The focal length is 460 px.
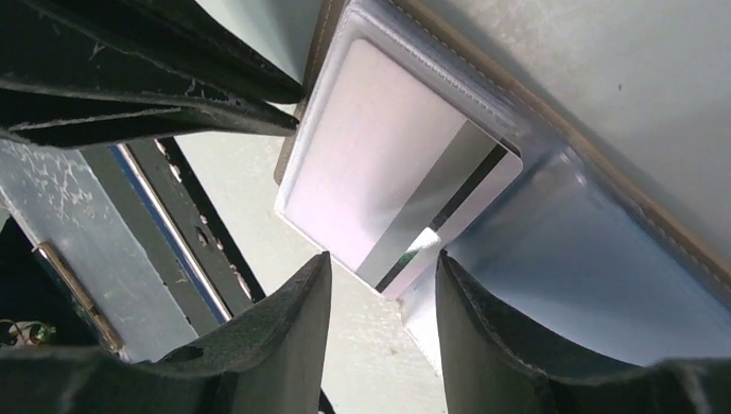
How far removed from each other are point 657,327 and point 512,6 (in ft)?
0.28

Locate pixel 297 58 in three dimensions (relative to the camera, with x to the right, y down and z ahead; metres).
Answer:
(-0.023, -0.051, 0.160)

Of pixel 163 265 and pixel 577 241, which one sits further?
pixel 163 265

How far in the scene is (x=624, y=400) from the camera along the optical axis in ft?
0.12

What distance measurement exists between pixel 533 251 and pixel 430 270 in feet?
0.13

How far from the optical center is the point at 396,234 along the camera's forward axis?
0.491 feet

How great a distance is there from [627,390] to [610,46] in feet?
0.28

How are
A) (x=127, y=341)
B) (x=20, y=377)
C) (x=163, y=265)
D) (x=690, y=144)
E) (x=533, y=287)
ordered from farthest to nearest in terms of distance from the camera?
1. (x=127, y=341)
2. (x=163, y=265)
3. (x=533, y=287)
4. (x=690, y=144)
5. (x=20, y=377)

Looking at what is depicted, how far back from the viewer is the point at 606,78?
0.331 ft

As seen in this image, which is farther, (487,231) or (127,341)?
(127,341)

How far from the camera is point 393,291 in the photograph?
0.554 feet

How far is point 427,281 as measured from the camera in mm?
158

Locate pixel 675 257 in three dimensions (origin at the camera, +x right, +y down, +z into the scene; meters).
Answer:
(0.074, 0.012, 0.105)

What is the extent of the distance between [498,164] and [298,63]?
3.26 inches

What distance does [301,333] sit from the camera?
0.09 m

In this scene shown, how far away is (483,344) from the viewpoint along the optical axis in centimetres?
7.8

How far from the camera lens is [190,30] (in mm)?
121

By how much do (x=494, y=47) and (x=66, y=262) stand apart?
625 millimetres

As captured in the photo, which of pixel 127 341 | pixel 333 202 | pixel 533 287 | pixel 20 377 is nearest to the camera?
pixel 20 377

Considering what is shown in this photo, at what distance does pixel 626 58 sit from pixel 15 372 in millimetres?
112

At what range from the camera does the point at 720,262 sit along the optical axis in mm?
102

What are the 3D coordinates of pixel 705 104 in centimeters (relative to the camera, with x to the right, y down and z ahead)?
(7.1, -2.1, 9.1)

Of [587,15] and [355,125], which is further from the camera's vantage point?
[355,125]
